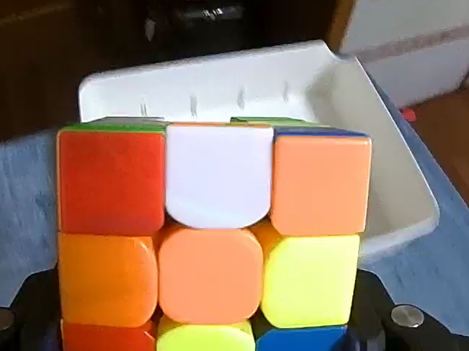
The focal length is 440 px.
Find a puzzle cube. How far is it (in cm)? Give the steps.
Position in the image: (206, 269)
Opposite edges: (158, 275), (261, 275)
Size in pixels = 261 − 158 = 103 px
Actual size ≈ 1.7 cm
Distance = focal length × actual size ÷ size in pixels = 440 × 1.7 ÷ 103 = 7.3 cm
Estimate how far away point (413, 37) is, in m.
1.07
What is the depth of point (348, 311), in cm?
7.4
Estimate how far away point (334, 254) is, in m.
0.07
